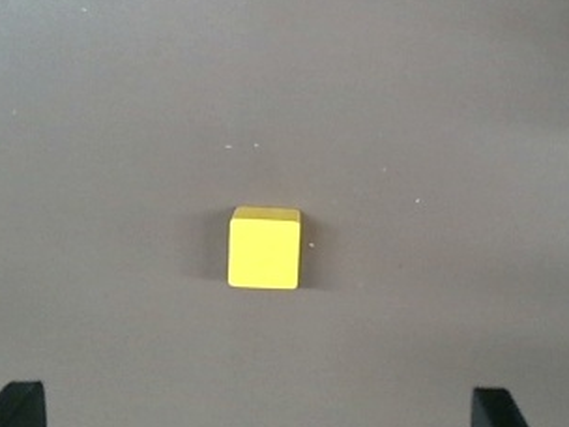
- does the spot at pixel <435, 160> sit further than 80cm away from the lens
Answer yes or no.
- no
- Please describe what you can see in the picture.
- A yellow block sits on a smooth grey surface, with two dark gripper fingertips showing at the bottom corners.
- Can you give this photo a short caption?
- A lone yellow block waits between the dark tips of a gripper.
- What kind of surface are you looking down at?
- It is a plain, flat grey surface with a few tiny pale specks on it.
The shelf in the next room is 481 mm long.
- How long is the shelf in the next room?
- The shelf in the next room is 481 mm long.
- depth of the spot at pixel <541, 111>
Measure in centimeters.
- approx. 54.3cm
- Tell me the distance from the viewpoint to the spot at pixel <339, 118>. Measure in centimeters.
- approx. 55.3cm
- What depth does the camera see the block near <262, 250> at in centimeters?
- approx. 52.1cm
